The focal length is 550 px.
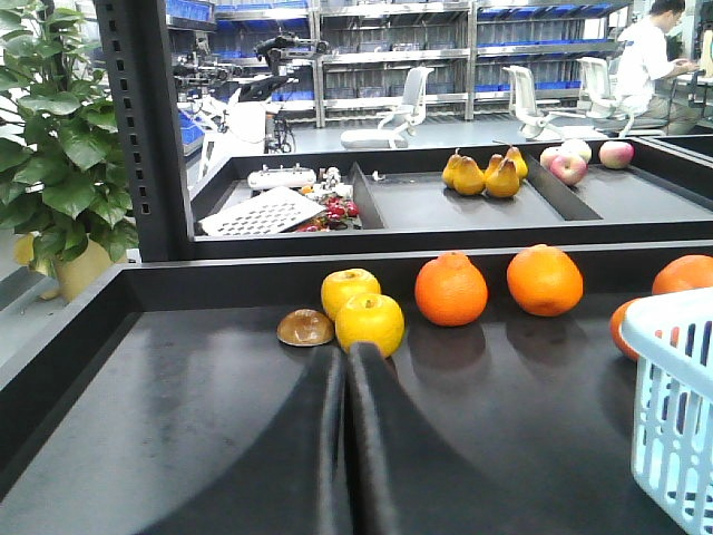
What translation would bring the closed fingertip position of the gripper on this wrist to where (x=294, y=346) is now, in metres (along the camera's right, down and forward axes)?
(-0.064, 0.097, 0.577)

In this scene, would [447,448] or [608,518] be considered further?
[608,518]

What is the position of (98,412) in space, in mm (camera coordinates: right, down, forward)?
(-255, 172, 572)

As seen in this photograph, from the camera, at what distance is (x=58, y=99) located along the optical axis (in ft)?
6.337

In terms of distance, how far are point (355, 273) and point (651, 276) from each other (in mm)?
435

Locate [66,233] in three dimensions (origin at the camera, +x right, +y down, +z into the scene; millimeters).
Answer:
(-1051, -49, 2082)

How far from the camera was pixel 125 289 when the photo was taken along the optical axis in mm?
785

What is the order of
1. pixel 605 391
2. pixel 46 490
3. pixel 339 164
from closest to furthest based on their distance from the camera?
1. pixel 46 490
2. pixel 605 391
3. pixel 339 164

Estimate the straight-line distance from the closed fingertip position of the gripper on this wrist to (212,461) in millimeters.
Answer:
429

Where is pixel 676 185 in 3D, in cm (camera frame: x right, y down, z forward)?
(79.3, -14.6, 132.4)

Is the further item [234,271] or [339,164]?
[339,164]

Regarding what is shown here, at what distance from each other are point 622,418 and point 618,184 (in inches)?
37.99

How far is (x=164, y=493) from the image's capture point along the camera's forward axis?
1.520 feet

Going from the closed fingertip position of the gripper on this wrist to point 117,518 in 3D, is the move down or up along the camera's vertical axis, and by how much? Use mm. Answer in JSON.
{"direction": "down", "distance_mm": 187}

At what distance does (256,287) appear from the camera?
802 millimetres

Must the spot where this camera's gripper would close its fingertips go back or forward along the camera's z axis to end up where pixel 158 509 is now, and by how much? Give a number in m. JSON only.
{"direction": "forward", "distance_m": 0.328}

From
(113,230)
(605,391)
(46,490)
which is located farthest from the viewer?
(113,230)

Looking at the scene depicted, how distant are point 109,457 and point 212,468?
10.0 cm

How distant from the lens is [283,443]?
7.8 cm

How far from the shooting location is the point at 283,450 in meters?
0.076

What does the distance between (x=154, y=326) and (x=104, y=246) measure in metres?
1.552

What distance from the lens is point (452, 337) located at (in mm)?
707

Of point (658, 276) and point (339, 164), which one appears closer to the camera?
point (658, 276)

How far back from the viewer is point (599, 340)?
0.687m

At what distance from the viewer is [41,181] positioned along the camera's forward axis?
78.00 inches

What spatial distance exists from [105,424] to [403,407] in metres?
0.550

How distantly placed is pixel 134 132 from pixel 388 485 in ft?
2.545
